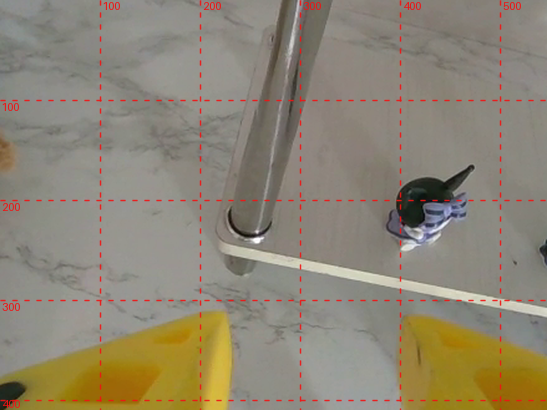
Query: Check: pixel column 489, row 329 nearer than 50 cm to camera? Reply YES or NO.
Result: YES
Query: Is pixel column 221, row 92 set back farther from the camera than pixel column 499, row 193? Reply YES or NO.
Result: YES
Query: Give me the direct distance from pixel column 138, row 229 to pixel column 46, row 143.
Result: about 10.2 cm
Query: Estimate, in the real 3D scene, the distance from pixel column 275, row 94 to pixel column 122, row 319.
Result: about 20.9 cm
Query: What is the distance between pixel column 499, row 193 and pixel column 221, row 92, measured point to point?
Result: about 24.7 cm
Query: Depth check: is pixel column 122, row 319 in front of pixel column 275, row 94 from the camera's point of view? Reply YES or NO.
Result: NO
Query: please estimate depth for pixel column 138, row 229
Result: about 36.1 cm
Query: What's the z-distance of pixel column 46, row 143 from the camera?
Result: about 38.3 cm
